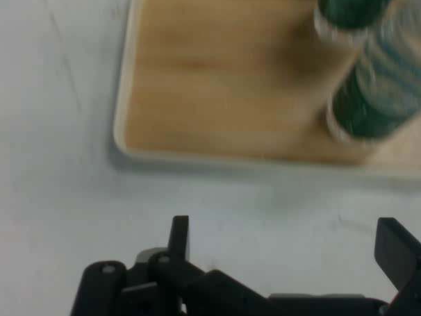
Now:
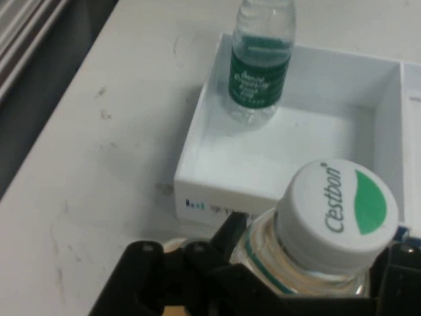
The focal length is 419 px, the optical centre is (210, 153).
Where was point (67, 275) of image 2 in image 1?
[54, 22]
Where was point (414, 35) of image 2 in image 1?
out of view
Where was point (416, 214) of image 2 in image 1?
out of view
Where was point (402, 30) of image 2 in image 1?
out of view
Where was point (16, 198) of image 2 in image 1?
out of view
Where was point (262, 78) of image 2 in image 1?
out of view
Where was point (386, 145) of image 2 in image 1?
out of view
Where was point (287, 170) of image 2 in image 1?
out of view
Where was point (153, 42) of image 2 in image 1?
out of view
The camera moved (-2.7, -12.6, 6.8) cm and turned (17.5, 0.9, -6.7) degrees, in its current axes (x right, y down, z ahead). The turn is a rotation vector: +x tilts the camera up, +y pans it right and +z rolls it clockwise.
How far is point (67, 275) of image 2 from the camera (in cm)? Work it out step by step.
In image 1: (54, 22)
Lens distortion: small
Corrected for the turn = (54, 22) rotated by (-17.5, -0.9, 6.7) degrees = (63, 137)
Shift in y = 137 - 275 = -138 px
Pixels from centre = 137 - 153 = -16 px
Depth = (focal length × move down - pixels from centre × move ahead) / shift = (419 × (-12.6) - (-16) × 6.8) / (-138) = (-5279.4 - (-108.8)) / (-138) = -5170.6 / (-138) = 37.5 cm
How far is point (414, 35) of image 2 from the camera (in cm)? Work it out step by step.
In image 1: out of view, so can't triangulate
Depth ≈ 57.6 cm
